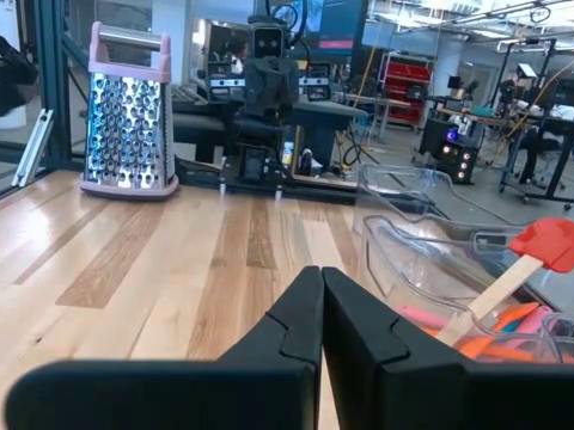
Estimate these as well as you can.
**What is the depth value of the spot at column 74, row 194?**
61.7 centimetres

**Need depth of the spot at column 526, row 200 from the camera.**
433.9 centimetres

**Depth to the spot at column 471, row 81, please.**
459.5 centimetres

**What is the depth value of the spot at column 266, row 59?**
55.2 centimetres

